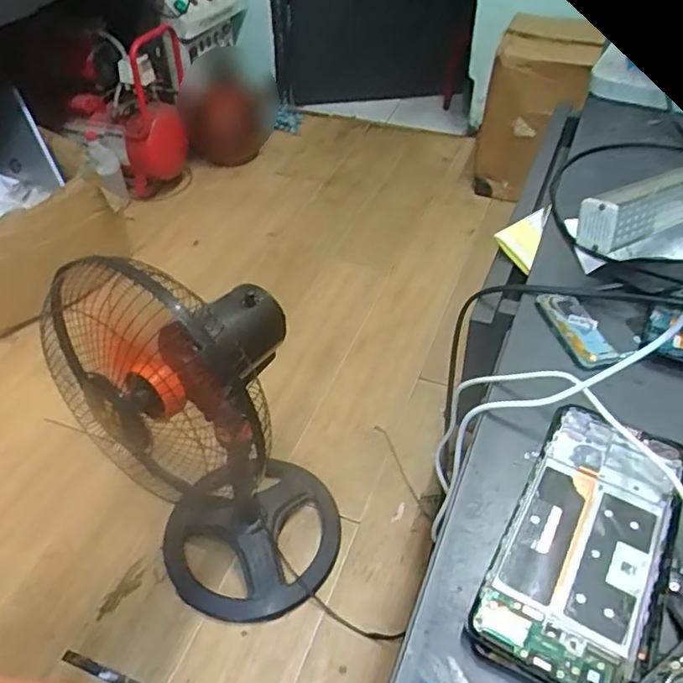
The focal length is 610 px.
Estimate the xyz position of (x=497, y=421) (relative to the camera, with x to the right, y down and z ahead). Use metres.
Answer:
(0.094, 0.049, 0.373)

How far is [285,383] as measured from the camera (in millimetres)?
1409

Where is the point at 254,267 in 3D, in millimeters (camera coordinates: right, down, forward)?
(-222, -190, 1572)

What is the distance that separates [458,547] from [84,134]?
1.88 metres

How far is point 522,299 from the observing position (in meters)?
0.46

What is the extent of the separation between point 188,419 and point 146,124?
129.3 centimetres

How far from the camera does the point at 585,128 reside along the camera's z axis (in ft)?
2.15

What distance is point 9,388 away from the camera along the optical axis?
1.42 meters

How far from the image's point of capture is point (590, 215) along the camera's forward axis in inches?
15.92

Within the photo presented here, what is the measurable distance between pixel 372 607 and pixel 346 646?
0.08 m

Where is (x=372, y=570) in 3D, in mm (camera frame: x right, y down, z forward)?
(56, 414, 1114)

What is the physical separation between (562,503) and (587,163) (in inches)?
15.01

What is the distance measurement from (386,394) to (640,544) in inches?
42.51

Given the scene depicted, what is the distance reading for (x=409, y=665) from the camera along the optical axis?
27.8cm

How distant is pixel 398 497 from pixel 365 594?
0.20 meters

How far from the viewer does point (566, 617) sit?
0.920 ft

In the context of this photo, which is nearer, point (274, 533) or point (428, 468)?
point (274, 533)

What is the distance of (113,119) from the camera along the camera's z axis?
73.06 inches

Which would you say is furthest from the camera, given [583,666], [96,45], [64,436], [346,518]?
[96,45]

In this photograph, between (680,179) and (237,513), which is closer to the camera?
(680,179)

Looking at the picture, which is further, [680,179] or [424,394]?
[424,394]

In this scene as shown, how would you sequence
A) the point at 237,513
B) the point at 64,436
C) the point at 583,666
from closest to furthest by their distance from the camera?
the point at 583,666 → the point at 237,513 → the point at 64,436

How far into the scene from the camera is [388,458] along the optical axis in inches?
49.75
